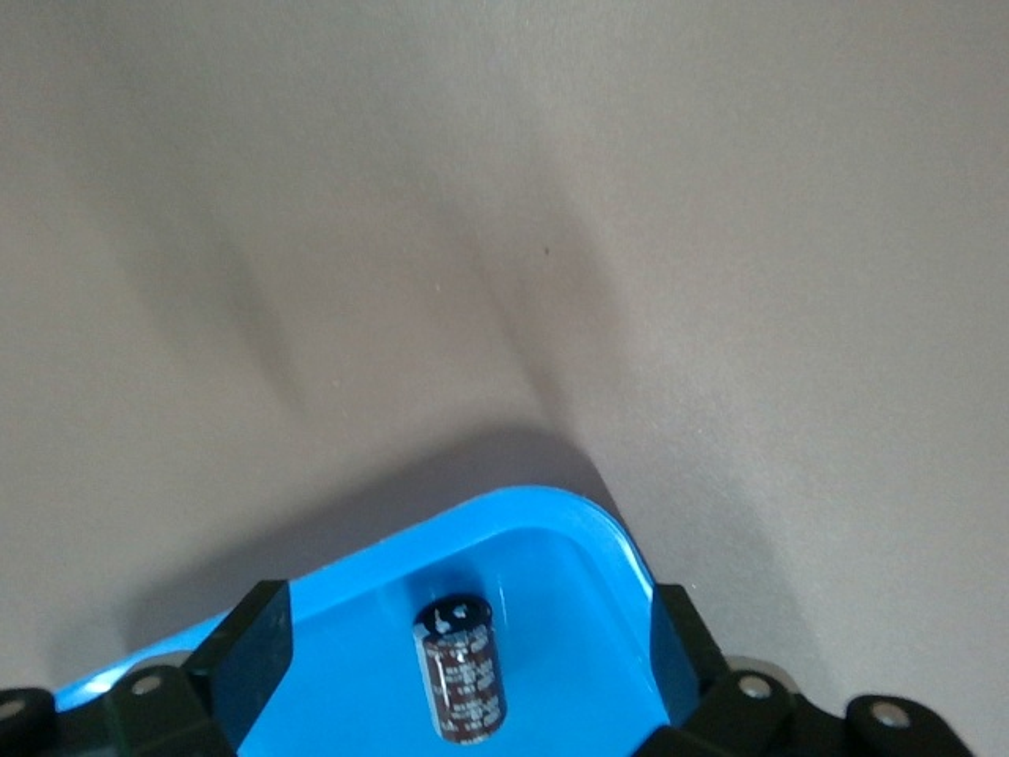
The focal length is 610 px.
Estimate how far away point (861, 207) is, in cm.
19.6
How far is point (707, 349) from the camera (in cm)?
21.2
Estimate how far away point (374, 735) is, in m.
0.265
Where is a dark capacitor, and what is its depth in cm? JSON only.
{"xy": [457, 667], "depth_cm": 21.7}
